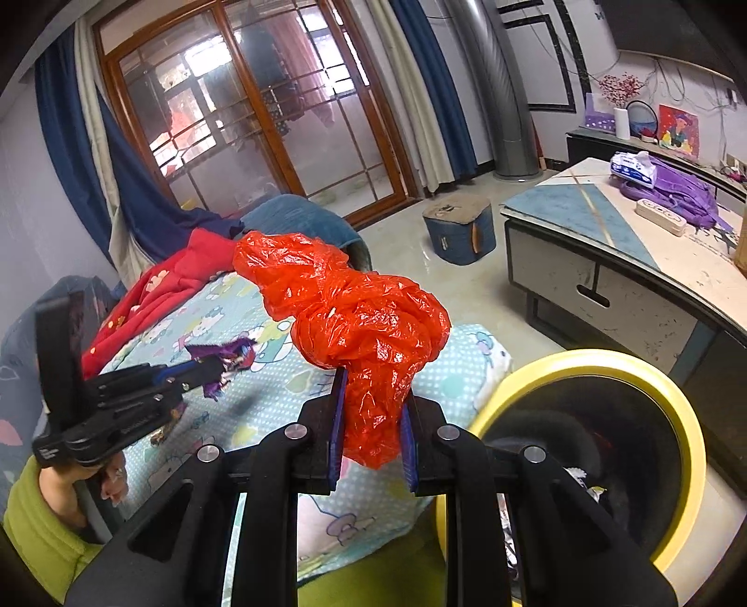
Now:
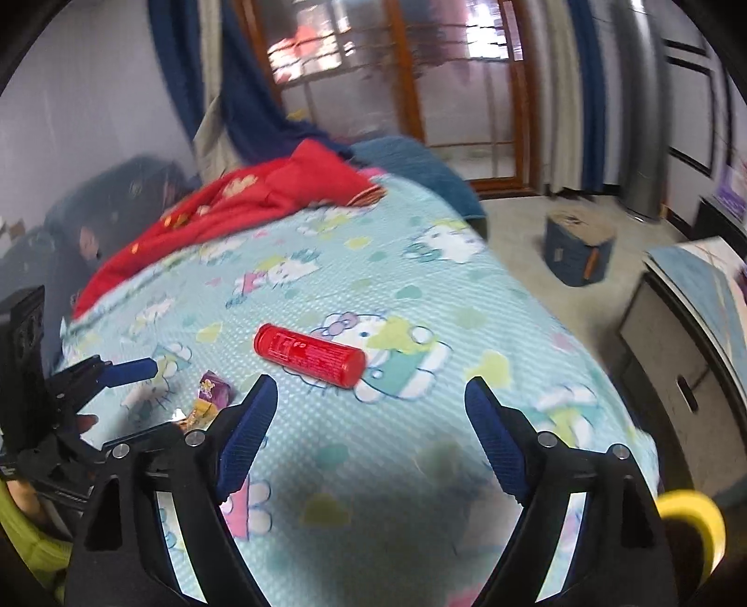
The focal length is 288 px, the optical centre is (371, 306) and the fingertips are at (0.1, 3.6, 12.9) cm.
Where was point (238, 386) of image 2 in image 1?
[189, 397]
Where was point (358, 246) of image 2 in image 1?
[246, 292]
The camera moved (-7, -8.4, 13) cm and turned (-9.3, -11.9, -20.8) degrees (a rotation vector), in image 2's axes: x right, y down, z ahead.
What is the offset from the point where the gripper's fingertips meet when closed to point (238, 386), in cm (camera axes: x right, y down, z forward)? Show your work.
Same point in image 1: (189, 397)
Lens distortion: significant, but it mostly cancels in the depth
Without the rotation = (189, 397) rotated by (9.3, 11.9, 20.8) degrees = (256, 291)
Shift in y = 291 - 386 = -95 px
Pixels from centre = 291 - 306 = -15 px
Depth = (focal length × move down - pixels from centre × move ahead) / shift = (288 × (-8.4) - (-15) × 13) / (-95) = (-2419.2 - (-195)) / (-95) = -2224.2 / (-95) = 23.4 cm
Right of the camera ≈ -12.0 cm
Down from the camera ≈ 7.3 cm
From the fingertips = (right, down, depth) - fingertips = (-12.0, 7.3, 23.4) - (0.1, 3.6, 12.9) = (-12.1, 3.7, 10.5) cm
Between the fingers? no
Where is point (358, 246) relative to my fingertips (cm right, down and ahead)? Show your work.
Same point in image 1: (246, 292)
Lens distortion: too large to triangulate
Depth by eye ≈ 36.3 cm
Right of the camera ≈ -1.6 cm
Down from the camera ≈ -7.8 cm
From the fingertips = (right, down, depth) - fingertips = (-1.6, -7.8, 36.3) - (0.1, 3.6, 12.9) = (-1.7, -11.4, 23.4) cm
Between the fingers? no
